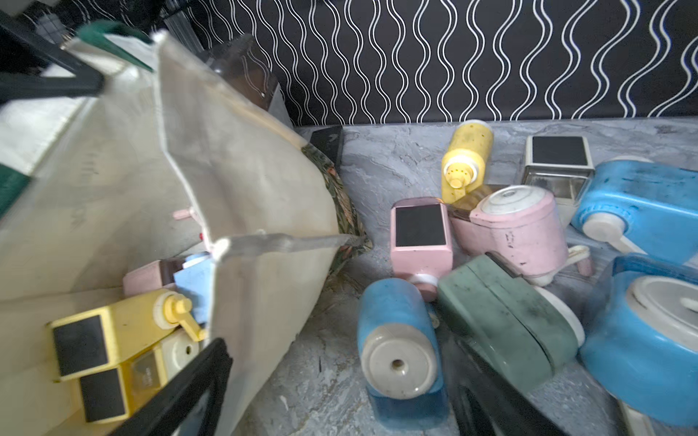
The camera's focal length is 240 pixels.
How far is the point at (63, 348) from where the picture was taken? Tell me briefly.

The point at (63, 348) sits 8.3 inches from the camera.

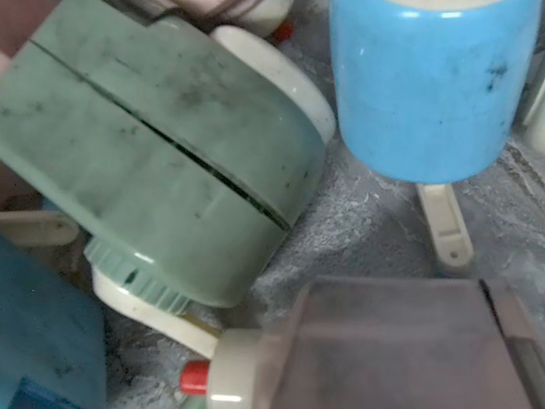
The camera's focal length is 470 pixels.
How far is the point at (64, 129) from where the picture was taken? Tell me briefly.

The point at (64, 129) sits 5.5 inches from the camera.

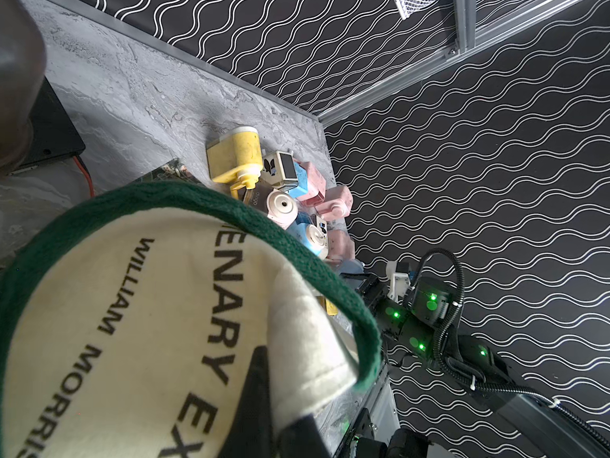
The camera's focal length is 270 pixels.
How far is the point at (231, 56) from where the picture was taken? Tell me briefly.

The point at (231, 56) sits 19.3 inches from the camera.

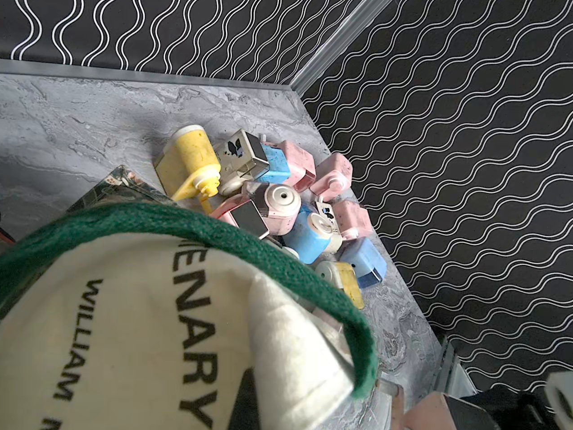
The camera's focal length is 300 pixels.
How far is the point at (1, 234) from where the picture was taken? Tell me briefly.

The point at (1, 234) sits 10.1 inches from the camera.

